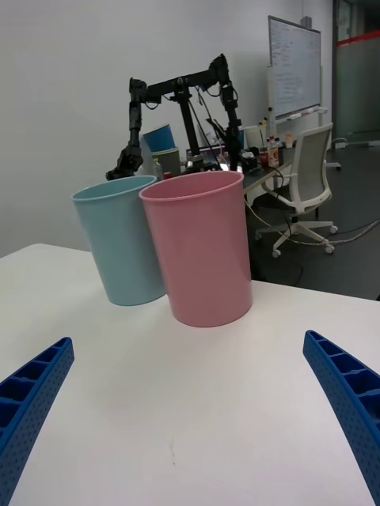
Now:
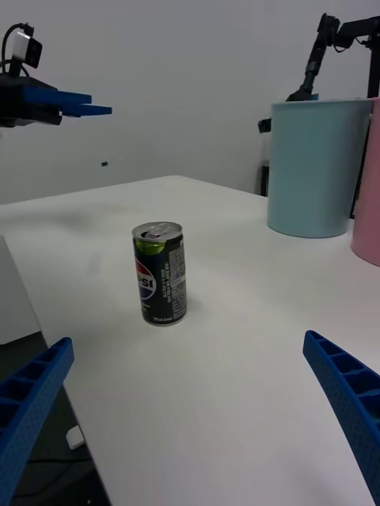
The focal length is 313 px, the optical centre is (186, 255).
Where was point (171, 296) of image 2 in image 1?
out of view
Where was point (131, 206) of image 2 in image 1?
out of view
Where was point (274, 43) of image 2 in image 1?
[118, 86]
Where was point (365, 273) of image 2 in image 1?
[174, 339]
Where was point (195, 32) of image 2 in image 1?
[32, 89]
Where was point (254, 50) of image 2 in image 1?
[100, 96]
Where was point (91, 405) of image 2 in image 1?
out of view
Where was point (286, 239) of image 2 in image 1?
[119, 311]
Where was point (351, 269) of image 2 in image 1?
[164, 337]
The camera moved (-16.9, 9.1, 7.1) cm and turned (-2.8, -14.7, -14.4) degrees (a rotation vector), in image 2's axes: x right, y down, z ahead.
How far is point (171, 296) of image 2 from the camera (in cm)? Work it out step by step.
In image 1: out of view, so can't triangulate
Depth ≈ 32.7 cm
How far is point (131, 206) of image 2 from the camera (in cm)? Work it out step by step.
In image 1: out of view, so can't triangulate
Depth ≈ 77.6 cm
